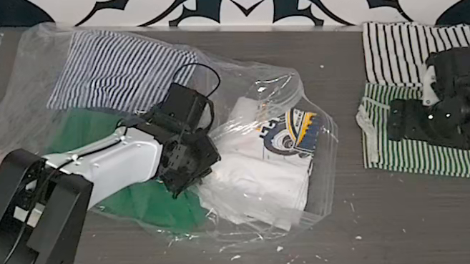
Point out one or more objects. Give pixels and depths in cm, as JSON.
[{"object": "white printed t-shirt", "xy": [263, 170], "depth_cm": 98.2}, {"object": "clear plastic vacuum bag", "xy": [277, 172], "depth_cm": 97.7}, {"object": "blue white striped garment", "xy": [99, 69], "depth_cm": 105.7}]
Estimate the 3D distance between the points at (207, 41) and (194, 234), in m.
0.494
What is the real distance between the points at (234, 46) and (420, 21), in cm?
42.8
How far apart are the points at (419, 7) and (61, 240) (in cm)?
100.7
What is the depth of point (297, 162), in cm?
98.6
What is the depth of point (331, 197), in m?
0.959
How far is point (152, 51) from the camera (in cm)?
111.0
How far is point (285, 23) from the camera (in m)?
1.256
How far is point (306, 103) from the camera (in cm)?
98.5
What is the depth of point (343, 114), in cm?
107.4
